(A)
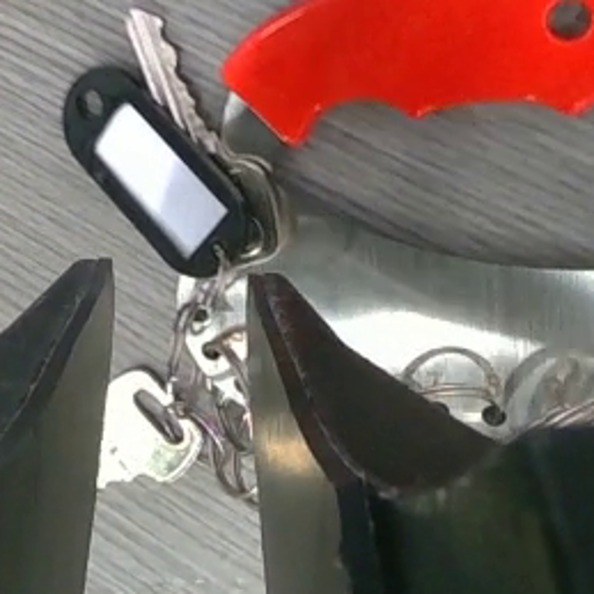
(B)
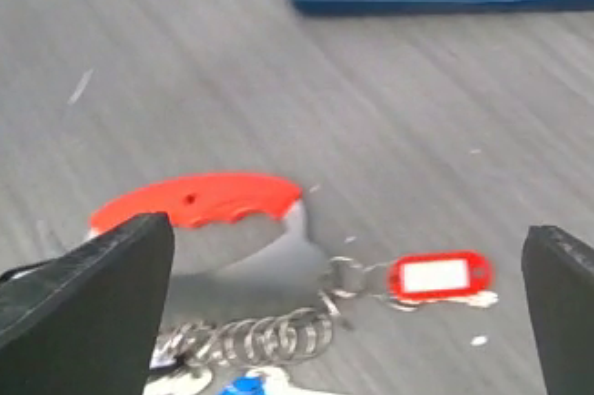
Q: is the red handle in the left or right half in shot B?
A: Left.
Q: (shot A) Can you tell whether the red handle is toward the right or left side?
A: Right.
